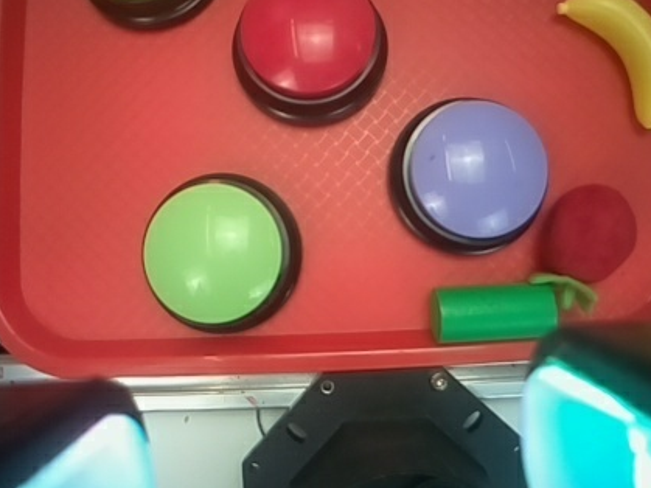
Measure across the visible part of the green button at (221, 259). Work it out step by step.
Actual size ≈ 7.9 cm
Edge pixels: (156, 213), (269, 294)
Size in the image = √((269 - 156)² + (294 - 213)²) = 139 px
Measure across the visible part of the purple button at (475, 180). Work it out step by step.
Actual size ≈ 9.1 cm
Edge pixels: (475, 100), (475, 250)
Size in the image = 250 - 100 = 150 px
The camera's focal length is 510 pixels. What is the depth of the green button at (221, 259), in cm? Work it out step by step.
Distance from the camera = focal length · actual size / size in the image = 510 · 7.9 / 139 = 29.0 cm
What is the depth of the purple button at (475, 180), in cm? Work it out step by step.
Distance from the camera = focal length · actual size / size in the image = 510 · 9.1 / 150 = 30.9 cm
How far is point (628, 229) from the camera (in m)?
0.309
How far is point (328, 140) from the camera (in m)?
0.340
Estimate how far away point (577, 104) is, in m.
0.345
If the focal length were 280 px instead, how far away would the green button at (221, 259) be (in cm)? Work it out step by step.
Distance from the camera = focal length · actual size / size in the image = 280 · 7.9 / 139 = 15.9 cm
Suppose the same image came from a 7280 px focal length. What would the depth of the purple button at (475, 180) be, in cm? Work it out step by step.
Distance from the camera = focal length · actual size / size in the image = 7280 · 9.1 / 150 = 441.7 cm
